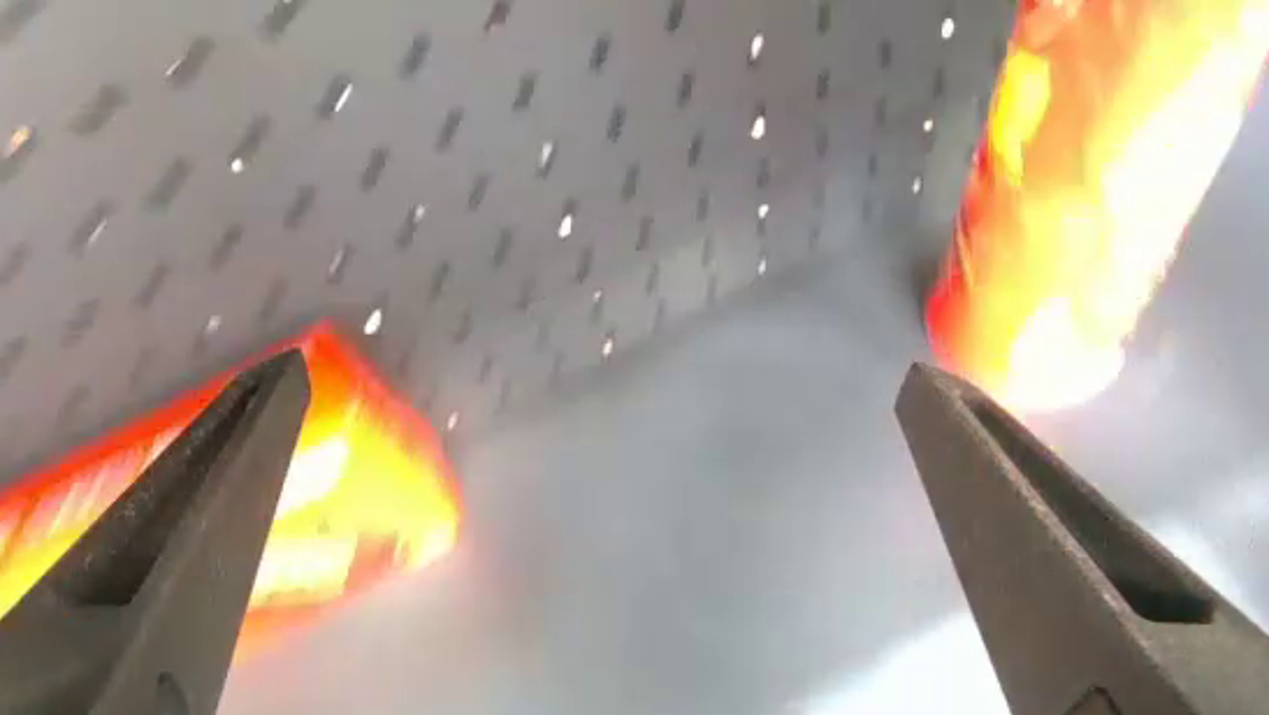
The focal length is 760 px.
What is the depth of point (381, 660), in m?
0.287
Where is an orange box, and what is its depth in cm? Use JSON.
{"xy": [353, 484], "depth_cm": 24.9}
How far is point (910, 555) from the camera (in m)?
0.262
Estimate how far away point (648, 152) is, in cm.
24.7
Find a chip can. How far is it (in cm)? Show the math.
Location: (1077, 210)
Edges: (987, 125), (1186, 225)
Span in the image = sqrt((1186 - 987)^2 + (225 - 125)^2) = 223 px
Actual span ≈ 6.4 cm
Distance = focal length * actual span / span in the image = 760 * 6.4 / 223 = 21.8 cm
